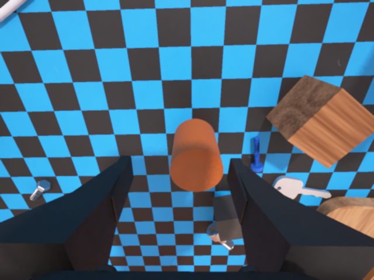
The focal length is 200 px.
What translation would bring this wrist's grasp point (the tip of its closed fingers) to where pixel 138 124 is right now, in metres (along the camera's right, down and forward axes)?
(-0.033, -0.028, 0.034)

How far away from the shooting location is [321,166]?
0.543 ft

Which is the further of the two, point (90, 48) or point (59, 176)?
point (59, 176)

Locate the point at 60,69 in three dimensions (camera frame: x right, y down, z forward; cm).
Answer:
(-8.3, -4.6, 12.9)

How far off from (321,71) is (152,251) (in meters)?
0.237

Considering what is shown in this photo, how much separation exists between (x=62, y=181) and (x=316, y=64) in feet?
0.719

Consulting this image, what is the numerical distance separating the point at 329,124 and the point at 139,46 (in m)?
0.120

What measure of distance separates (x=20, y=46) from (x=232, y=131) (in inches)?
5.93

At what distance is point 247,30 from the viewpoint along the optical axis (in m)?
0.117

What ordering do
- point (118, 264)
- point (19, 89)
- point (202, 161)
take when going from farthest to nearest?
point (118, 264) > point (19, 89) > point (202, 161)

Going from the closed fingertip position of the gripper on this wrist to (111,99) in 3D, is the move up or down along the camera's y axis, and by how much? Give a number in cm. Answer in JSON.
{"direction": "up", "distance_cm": 4.5}

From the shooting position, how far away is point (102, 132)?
0.151 metres

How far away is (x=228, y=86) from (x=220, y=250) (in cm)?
18.7

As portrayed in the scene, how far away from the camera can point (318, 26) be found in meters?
0.116

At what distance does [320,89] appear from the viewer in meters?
0.110

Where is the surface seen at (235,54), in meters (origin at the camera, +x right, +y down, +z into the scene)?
(0.031, -0.054, 0.124)

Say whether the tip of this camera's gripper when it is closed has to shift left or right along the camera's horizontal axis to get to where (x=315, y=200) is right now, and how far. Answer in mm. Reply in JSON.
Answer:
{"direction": "right", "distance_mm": 125}

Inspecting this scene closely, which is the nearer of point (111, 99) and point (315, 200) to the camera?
point (111, 99)

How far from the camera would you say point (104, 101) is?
0.139 metres

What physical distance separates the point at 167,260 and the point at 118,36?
238 mm

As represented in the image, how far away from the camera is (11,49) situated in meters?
0.123

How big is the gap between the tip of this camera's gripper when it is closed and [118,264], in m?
0.202

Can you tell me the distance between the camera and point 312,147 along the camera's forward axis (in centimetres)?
11.4

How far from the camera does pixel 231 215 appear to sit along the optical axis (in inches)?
6.37

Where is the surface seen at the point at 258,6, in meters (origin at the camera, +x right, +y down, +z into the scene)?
(0.041, -0.076, 0.111)

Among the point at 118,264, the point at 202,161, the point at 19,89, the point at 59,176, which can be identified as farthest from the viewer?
the point at 118,264
